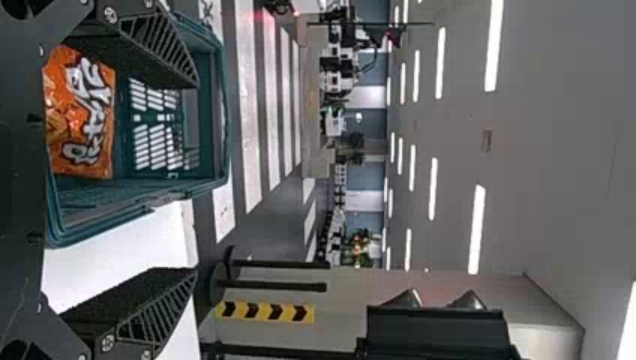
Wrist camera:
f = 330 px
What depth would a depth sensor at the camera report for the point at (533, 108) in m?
2.91 m

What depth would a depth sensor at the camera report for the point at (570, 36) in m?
2.41 m

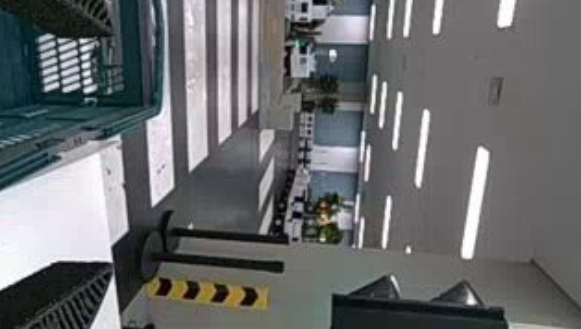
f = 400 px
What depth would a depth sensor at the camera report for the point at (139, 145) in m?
2.36 m

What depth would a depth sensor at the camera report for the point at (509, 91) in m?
3.60 m

